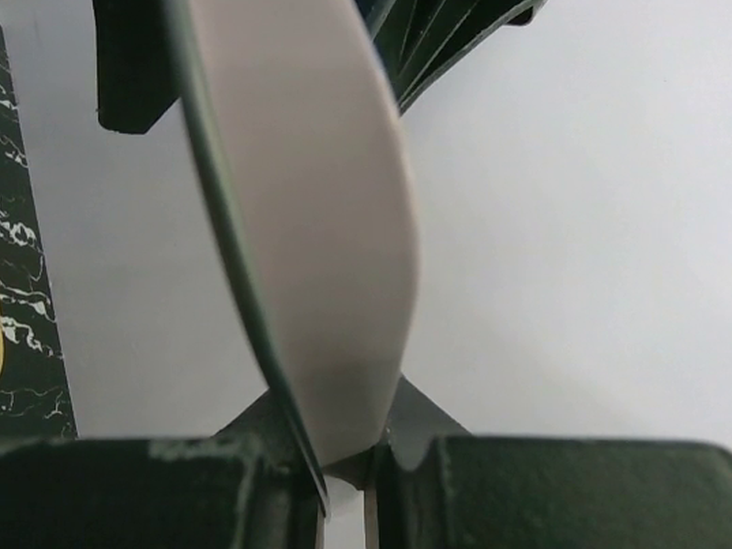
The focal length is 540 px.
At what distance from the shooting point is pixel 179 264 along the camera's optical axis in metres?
0.557

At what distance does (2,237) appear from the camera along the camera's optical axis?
1.588 feet

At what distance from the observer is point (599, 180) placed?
566mm

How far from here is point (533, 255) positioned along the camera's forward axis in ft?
1.815

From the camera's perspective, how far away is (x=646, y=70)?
58.6 centimetres

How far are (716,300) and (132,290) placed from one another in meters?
0.596

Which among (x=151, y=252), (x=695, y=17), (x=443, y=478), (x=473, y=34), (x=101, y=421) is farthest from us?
(x=695, y=17)

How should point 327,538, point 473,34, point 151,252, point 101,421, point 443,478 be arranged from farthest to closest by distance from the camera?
point 151,252
point 101,421
point 473,34
point 327,538
point 443,478

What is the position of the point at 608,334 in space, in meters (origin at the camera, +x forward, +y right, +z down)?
(0.537, 0.242, 0.060)

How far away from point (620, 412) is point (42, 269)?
1.964ft

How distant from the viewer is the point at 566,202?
0.562m

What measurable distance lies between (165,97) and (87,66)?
540 mm

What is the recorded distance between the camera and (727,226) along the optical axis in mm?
554

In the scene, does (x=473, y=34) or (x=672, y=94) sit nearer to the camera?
(x=473, y=34)

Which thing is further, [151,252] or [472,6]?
[151,252]

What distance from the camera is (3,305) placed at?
0.457 m

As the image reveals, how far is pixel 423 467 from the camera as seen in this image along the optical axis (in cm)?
3.2

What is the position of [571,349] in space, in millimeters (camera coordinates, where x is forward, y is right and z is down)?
(535, 204, 74)

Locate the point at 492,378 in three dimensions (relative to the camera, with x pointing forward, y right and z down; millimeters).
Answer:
(533, 125, 103)

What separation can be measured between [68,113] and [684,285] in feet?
2.253

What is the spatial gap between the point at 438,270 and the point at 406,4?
1.458ft

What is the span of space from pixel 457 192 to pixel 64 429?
453mm
